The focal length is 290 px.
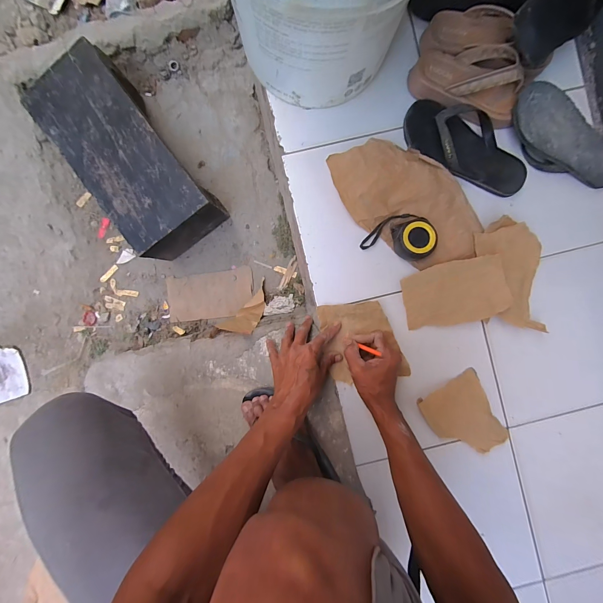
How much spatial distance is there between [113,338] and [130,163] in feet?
1.451

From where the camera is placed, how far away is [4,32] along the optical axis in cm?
69.7

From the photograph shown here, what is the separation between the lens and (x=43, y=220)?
724 mm

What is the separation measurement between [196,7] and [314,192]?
53.7 cm

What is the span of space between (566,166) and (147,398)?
0.991 meters

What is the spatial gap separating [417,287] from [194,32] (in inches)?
30.47

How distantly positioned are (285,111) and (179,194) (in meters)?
0.266

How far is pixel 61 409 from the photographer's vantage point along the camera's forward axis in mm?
417

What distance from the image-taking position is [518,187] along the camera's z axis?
53.4 cm

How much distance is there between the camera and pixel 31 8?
27.29 inches

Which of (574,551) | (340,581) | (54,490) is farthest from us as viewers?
(574,551)

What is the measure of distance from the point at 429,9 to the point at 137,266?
2.738ft

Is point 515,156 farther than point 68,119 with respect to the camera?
No

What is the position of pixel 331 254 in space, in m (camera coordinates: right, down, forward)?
(0.057, -0.089, 0.545)

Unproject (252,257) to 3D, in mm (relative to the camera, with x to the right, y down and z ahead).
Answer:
(-125, -111, 737)

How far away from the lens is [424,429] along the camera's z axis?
539mm

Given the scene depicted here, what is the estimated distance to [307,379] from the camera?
0.463 meters

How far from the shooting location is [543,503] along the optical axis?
55.5 centimetres

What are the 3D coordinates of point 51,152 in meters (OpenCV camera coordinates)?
(-0.628, -0.373, 0.722)

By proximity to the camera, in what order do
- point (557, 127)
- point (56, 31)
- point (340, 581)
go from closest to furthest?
point (340, 581)
point (557, 127)
point (56, 31)

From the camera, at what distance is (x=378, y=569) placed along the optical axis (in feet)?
0.579

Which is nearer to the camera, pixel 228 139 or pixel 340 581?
pixel 340 581

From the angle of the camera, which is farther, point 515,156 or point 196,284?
point 196,284
